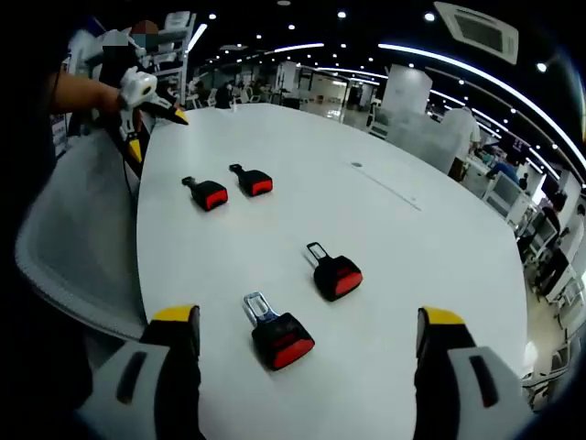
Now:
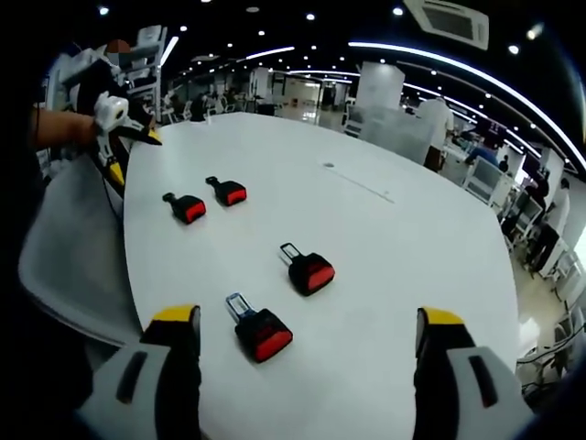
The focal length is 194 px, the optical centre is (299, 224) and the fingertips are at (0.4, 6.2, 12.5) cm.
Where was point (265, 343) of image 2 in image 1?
[285, 350]
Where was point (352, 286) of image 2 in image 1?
[380, 294]
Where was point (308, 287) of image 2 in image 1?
[334, 292]
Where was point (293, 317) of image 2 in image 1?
[316, 324]
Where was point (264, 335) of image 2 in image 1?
[284, 343]
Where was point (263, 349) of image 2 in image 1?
[282, 357]
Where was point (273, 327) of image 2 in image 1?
[295, 334]
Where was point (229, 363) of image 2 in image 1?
[243, 370]
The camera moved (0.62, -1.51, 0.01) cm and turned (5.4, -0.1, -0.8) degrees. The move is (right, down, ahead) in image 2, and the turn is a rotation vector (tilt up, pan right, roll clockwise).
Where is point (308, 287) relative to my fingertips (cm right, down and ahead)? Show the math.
Same point in image 1: (334, 292)
Lens distortion: too large to triangulate
Depth ≈ 23.4 cm
Right of the camera ≈ 1.1 cm
Down from the camera ≈ 7.9 cm
From the fingertips = (right, down, depth) - fingertips = (1.1, 7.9, 23.4) - (0.4, 6.2, 12.5) = (0.7, 1.7, 10.9) cm
If I closed now, would that point be between the fingertips? no
